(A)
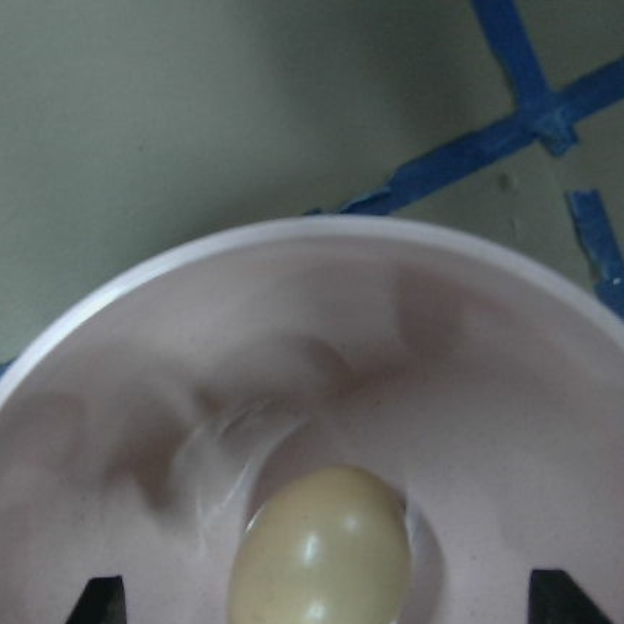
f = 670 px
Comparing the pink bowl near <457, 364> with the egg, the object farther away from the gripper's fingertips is the pink bowl.
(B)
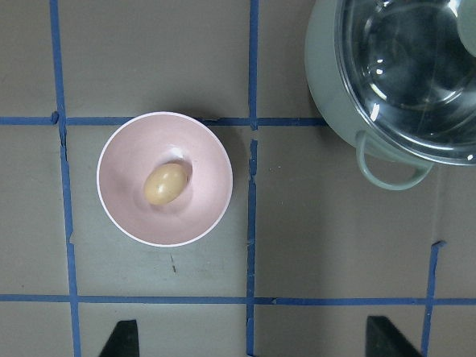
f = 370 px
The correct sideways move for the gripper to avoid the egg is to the right.
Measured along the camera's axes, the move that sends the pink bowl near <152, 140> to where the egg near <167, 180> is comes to 1.7 cm to the right, 4.6 cm down and 0.5 cm back.
